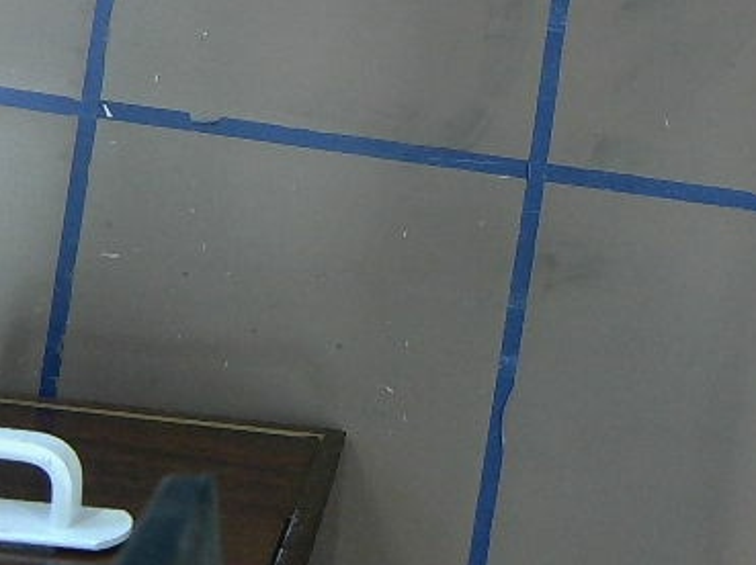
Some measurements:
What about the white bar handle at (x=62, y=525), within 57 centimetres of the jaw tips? Yes.
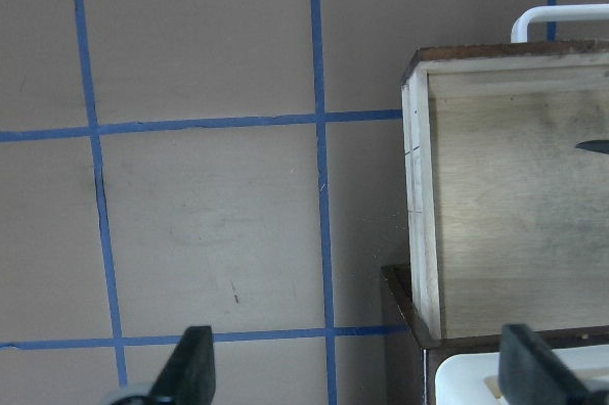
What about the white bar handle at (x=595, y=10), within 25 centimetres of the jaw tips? No.
